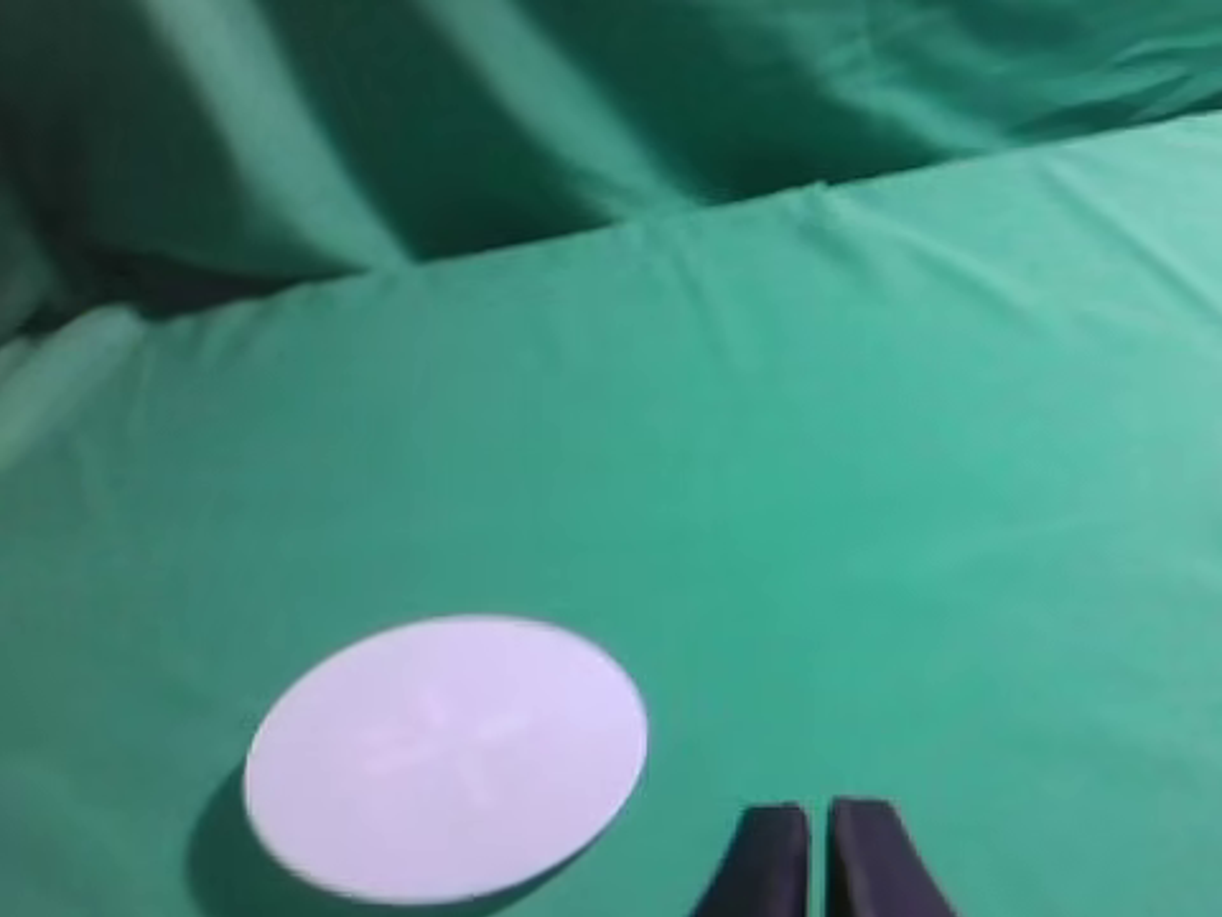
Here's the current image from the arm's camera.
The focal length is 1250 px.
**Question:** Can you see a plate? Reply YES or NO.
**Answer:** YES

